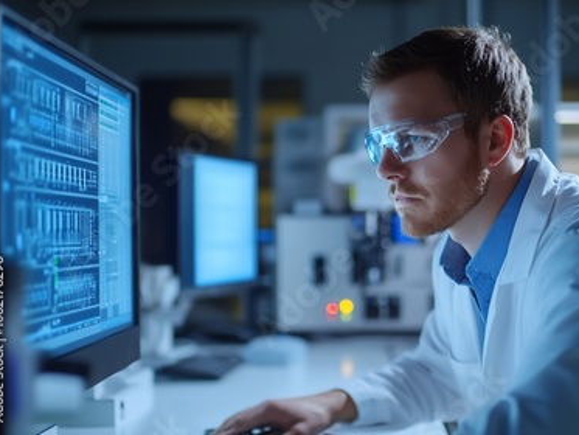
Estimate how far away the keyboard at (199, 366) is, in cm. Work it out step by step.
Endpoints: (159, 367), (235, 366)
Actual size ≈ 18.8 cm
Size in pixels = √((235 − 159)² + (367 − 366)²) = 76 px
Focal length ≈ 630 px
Distance from the camera = focal length × actual size / size in pixels = 630 × 18.8 / 76 = 155.8 cm
